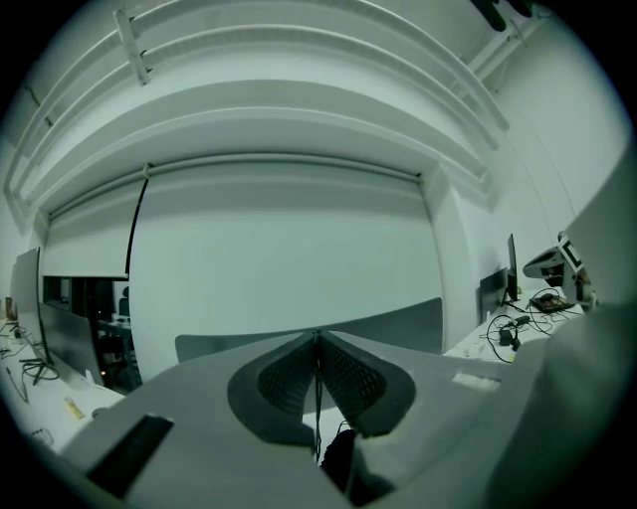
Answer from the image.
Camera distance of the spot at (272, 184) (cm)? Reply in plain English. From the viewpoint of this photo, the spot at (272, 184) is 64.6 cm away.
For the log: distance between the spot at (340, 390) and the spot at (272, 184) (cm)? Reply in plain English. In the real scene, the spot at (340, 390) and the spot at (272, 184) are separated by 74.6 cm, point to point.
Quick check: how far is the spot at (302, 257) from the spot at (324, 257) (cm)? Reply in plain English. The direct distance between the spot at (302, 257) and the spot at (324, 257) works out to 9.9 cm.
